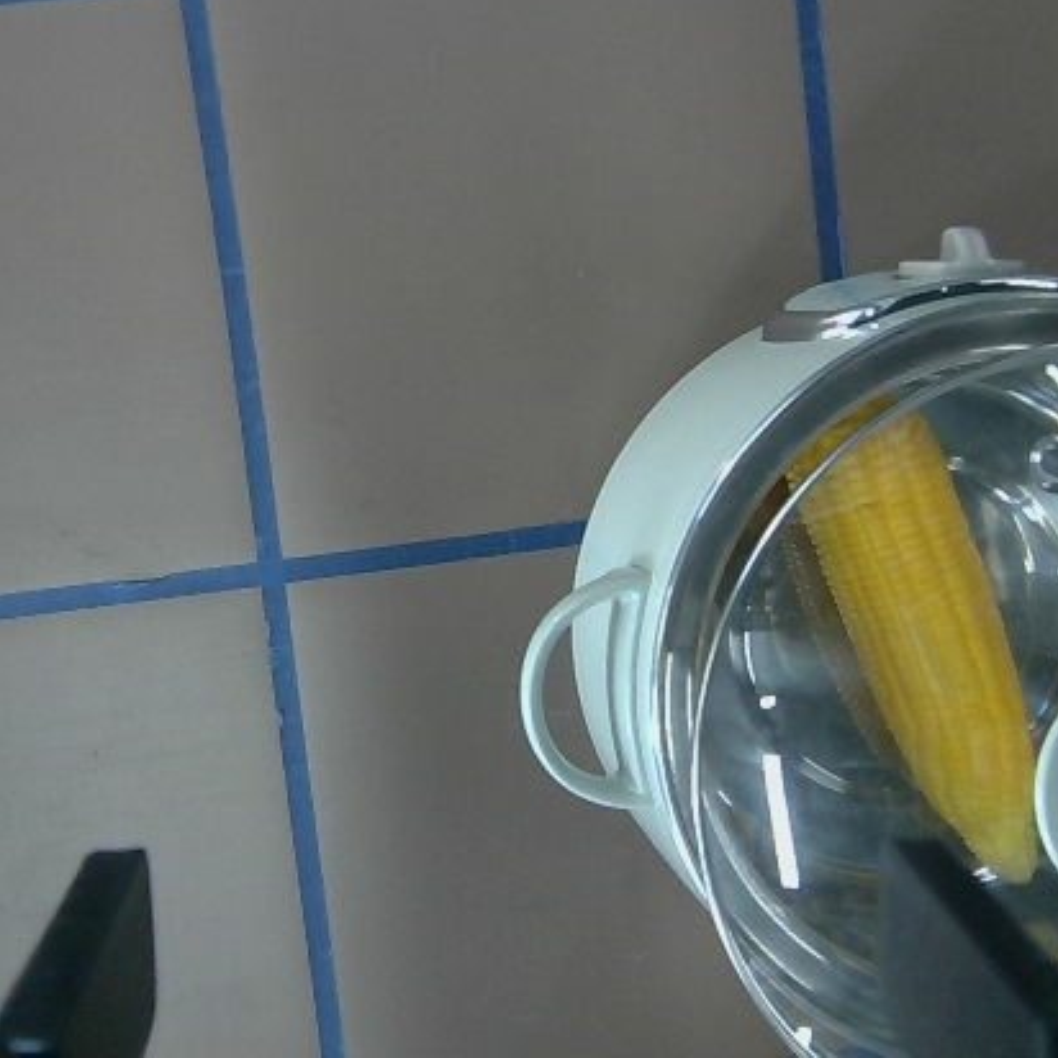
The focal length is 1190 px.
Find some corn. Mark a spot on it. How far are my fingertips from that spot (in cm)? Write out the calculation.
Where the fingertips would meet: pixel (504, 872), depth ≈ 16.0 cm
Corn: pixel (905, 571), depth ≈ 39.3 cm
Ahead = object depth - fingertip depth = 39.3 - 16.0 = 23.3 cm
Right of the fingertips ≈ 15.0 cm
Down from the fingertips ≈ -1.5 cm
Distance = √(ahead² + right² + down²) = √(23.3² + 15.0² + (-1.5)²) = 27.8 cm
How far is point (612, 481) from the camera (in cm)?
44.5
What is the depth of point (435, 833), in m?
0.489
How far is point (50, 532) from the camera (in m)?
0.474
